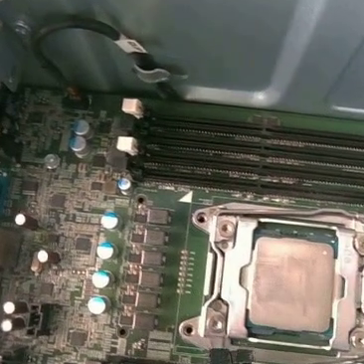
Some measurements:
**Question:** gripper aperture needed for the chip at (289, 287), in m? Return JSON.
**Answer:** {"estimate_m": 0.04}

**Question:** the depth at the chip at (289, 287), in m? Return JSON.
**Answer:** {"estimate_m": 0.19}

